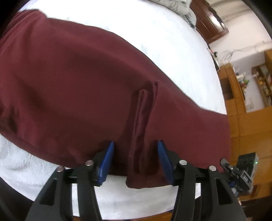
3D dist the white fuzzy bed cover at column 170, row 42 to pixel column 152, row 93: 27cm
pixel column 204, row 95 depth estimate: 34cm
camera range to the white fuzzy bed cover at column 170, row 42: 28cm
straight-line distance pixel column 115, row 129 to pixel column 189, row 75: 31cm
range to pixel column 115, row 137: 12cm
